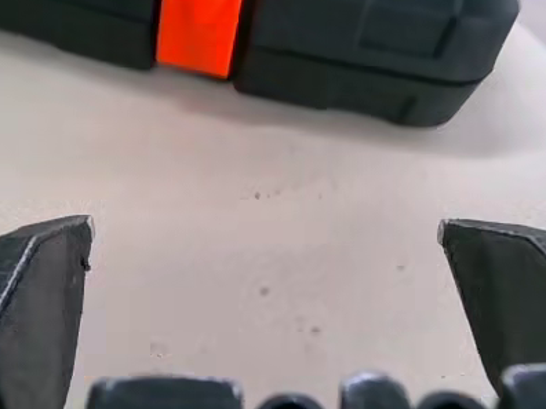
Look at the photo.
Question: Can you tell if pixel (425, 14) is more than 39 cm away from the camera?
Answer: Nope

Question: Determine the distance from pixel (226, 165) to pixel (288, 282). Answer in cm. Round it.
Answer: 5 cm

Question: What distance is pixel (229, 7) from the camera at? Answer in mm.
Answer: 199 mm

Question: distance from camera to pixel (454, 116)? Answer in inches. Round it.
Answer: 10 in

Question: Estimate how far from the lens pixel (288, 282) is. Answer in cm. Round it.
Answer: 18 cm

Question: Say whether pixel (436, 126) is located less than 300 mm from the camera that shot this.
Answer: Yep

